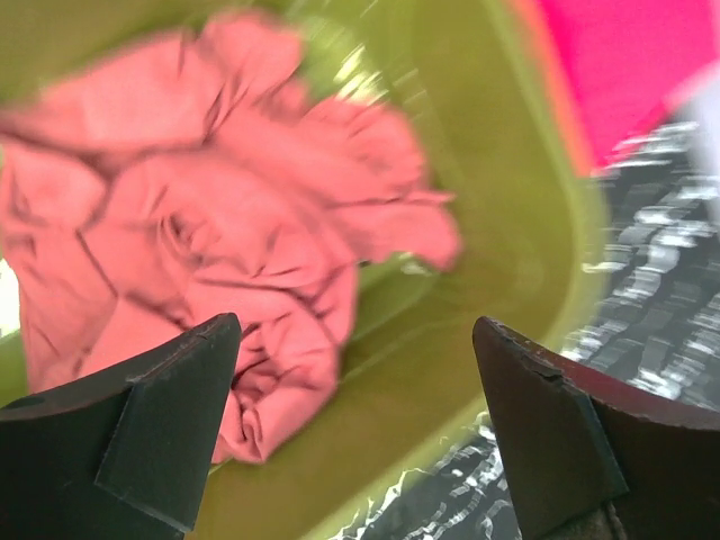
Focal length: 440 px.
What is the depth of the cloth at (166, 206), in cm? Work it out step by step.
Actual size: about 24.4 cm
Edge pixels: (42, 92), (338, 364)
Size in the image = sqrt((338 - 42)^2 + (364 - 92)^2) = 402 px
Distance = focal length * actual size / size in the image = 440 * 24.4 / 402 = 26.7 cm
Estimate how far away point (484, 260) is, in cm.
31.4
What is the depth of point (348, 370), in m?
0.316
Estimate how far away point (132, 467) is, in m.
0.083
